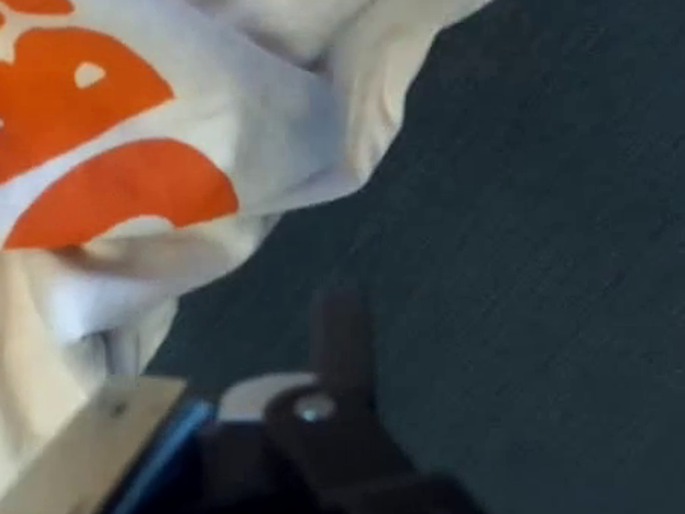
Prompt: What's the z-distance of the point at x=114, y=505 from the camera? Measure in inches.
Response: approx. 4.2 in

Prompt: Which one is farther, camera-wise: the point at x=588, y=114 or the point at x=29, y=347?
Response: the point at x=588, y=114

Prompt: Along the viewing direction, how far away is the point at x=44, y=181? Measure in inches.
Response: approx. 10.1 in

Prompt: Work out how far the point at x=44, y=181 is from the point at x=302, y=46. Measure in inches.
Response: approx. 2.6 in

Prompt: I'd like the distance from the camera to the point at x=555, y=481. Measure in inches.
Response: approx. 49.5 in

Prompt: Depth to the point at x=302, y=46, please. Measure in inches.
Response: approx. 10.2 in

